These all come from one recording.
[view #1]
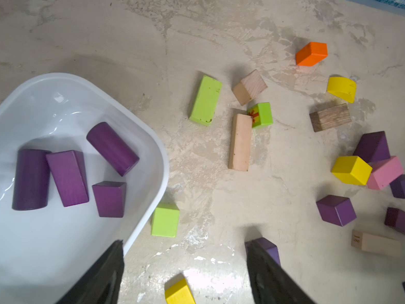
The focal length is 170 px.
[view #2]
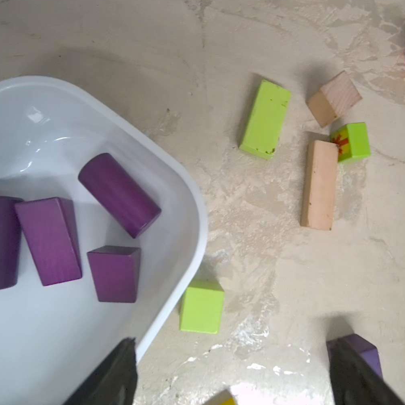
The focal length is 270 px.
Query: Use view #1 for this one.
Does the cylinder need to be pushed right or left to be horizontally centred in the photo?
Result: right
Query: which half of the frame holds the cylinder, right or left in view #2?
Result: left
